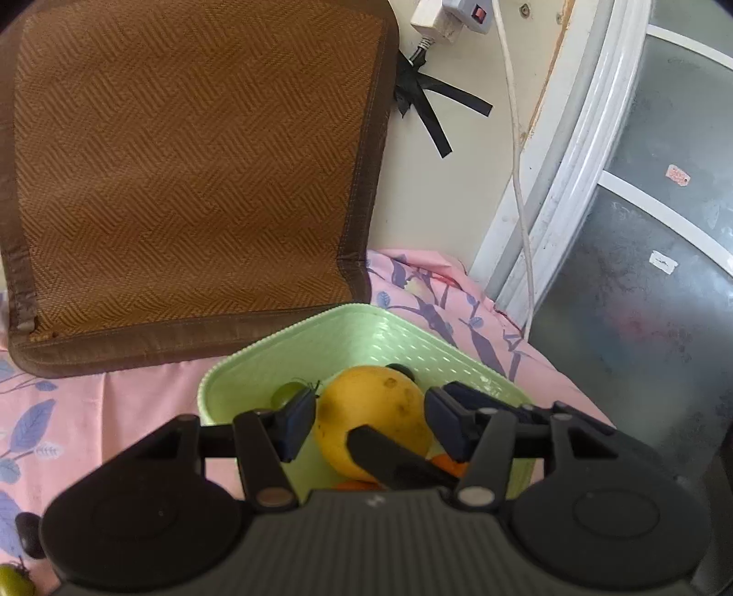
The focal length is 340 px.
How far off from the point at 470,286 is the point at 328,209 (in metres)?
0.235

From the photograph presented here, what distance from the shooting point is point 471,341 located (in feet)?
1.165

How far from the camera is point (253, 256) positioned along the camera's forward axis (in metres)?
0.314

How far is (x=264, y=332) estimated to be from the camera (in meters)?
0.281

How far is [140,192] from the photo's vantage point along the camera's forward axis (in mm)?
217

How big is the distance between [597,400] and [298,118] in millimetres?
522

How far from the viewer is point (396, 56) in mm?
264

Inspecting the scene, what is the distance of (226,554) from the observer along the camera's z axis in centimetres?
4.3

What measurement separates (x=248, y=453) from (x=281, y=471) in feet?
0.039

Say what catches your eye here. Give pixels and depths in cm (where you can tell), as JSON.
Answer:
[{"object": "large yellow grapefruit", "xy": [374, 412], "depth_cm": 15.1}, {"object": "light green basket", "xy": [361, 334], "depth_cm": 27.0}, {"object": "brown woven mat", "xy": [183, 174], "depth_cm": 22.9}, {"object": "glass door", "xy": [642, 274]}, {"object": "green tomato", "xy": [14, 582]}, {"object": "white cable", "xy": [517, 183]}]

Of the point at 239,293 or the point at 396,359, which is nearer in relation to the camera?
the point at 396,359

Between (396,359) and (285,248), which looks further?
(285,248)

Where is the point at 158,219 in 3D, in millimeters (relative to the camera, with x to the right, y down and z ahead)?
(-184, -81, 239)

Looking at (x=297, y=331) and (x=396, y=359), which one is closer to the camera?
(x=297, y=331)

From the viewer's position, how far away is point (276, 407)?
0.204 metres

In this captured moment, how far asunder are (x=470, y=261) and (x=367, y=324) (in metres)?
0.340

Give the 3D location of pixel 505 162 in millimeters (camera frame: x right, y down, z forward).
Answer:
(199, -233, 457)

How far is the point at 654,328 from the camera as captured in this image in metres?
0.340
